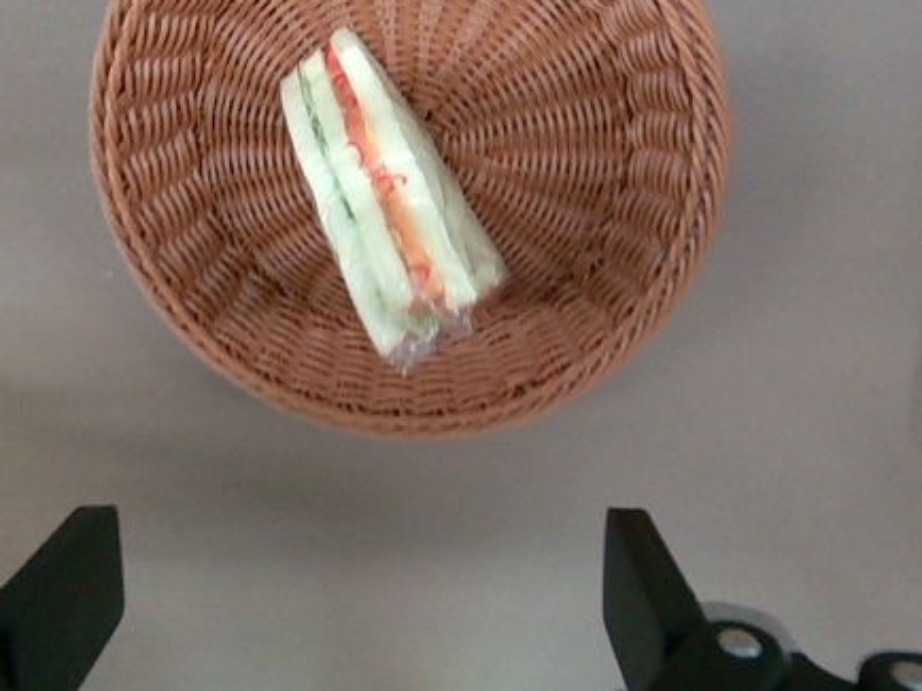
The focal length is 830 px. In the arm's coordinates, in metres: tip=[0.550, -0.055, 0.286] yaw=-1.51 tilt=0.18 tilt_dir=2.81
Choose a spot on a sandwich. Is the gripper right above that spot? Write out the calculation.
Sandwich: at (383, 200)
Where the gripper would land: (429, 239)
Gap right in the picture: about -0.020 m
Gap up in the picture: about 0.011 m
Picture right, in the arm's axes = (cos(yaw), sin(yaw)) = (cos(-1.51), sin(-1.51)) = (0.061, -0.998)
Picture up, in the arm's axes = (-sin(yaw), cos(yaw)) = (0.998, 0.061)
Move = gap right * picture right + gap up * picture up = -0.020 * (0.061, -0.998) + 0.011 * (0.998, 0.061) = (0.010, 0.021) m
Goal = tip + move = (0.550, -0.055) + (0.010, 0.021) = (0.560, -0.034) m
Distance to move = sqrt(0.010^2 + 0.021^2) = 0.023 m
Lined up (within 0.02 m)? 0.023 >= 0.02, so no
